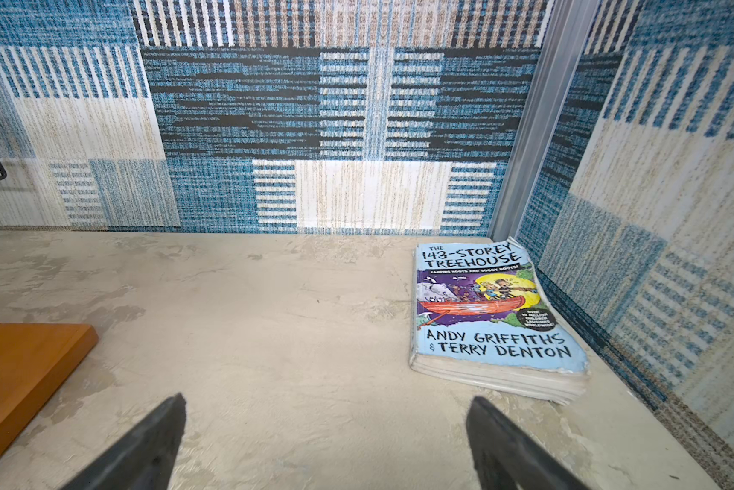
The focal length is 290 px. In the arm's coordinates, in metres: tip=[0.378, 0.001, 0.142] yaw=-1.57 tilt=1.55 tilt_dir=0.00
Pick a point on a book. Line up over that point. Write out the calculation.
Book: at (488, 311)
Where the gripper would land: below the image
Error right in the image ≈ 0.158 m
Error up in the image ≈ 0.171 m
Image right, in the arm's axes = (cos(yaw), sin(yaw)) = (cos(-1.57), sin(-1.57)) = (0.001, -1.000)
Image up, in the arm's axes = (-sin(yaw), cos(yaw)) = (1.000, 0.001)
Move = error right × image right + error up × image up = 0.158 × (0.001, -1.000) + 0.171 × (1.000, 0.001) = (0.171, -0.158) m
Goal = tip + move = (0.378, 0.001) + (0.171, -0.158) = (0.549, -0.157) m
Length of the move = √(0.171² + (-0.158)²) = 0.233 m
Lined up before moving (within 0.02 m)? 0.233 ≥ 0.02, so no
